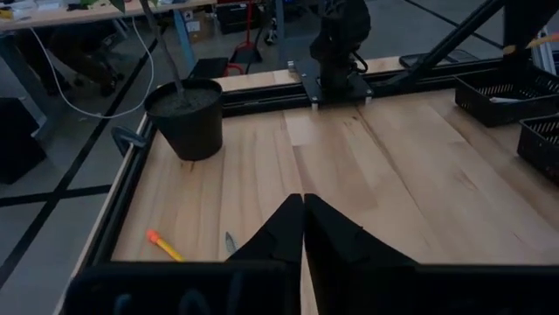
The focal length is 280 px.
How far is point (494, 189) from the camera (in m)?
0.375
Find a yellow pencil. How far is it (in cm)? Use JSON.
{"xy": [154, 237], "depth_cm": 34.9}
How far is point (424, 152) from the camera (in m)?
0.441
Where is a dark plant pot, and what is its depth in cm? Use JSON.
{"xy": [190, 129], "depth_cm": 41.8}
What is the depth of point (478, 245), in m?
0.317
